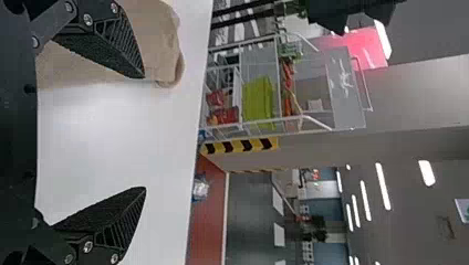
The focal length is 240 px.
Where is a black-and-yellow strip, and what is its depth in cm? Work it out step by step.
Location: (258, 145)
Opposite edges: (201, 149), (277, 143)
Apparent size = sqrt((277 - 201)^2 + (149 - 143)^2) = 76 px
True size ≈ 77.7 cm
Depth = focal length * true size / apparent size = 240 * 77.7 / 76 = 245.4 cm
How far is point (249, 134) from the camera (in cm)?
176.9
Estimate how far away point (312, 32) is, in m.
8.352
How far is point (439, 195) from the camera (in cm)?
321.4
